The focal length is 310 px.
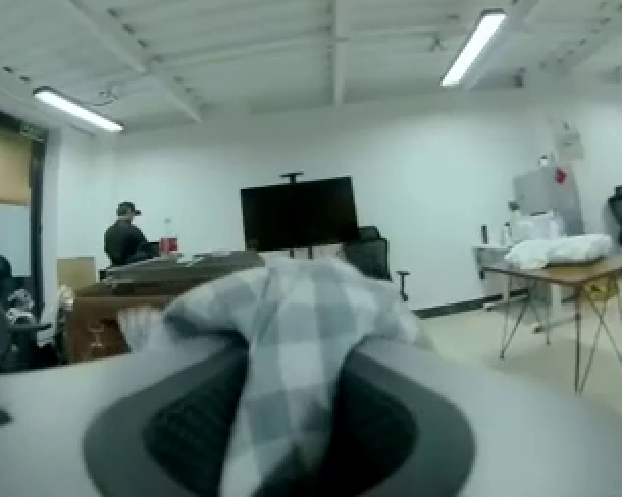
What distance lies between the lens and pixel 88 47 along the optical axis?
6.445ft

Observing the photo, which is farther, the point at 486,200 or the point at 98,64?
the point at 486,200

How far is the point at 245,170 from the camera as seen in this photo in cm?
366.8

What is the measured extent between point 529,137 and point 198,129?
4377mm

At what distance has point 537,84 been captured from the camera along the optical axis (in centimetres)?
328.2

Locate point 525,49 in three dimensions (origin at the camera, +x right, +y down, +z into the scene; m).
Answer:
(2.665, -2.203, 2.793)

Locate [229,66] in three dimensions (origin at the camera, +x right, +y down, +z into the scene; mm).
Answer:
(-838, -1842, 2697)

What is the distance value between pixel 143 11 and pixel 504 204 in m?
4.335

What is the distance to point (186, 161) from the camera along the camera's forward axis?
3692 millimetres

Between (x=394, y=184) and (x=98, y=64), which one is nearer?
(x=98, y=64)

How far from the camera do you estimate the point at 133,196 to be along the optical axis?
3.757m

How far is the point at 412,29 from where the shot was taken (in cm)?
233.2

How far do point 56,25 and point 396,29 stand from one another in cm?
305.2

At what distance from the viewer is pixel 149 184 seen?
3.738 metres

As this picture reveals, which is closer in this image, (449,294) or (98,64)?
(98,64)

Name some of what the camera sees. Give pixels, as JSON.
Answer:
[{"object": "cloth", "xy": [274, 349]}]

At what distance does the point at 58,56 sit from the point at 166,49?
3.617 feet

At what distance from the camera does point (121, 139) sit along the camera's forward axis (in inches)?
145.62
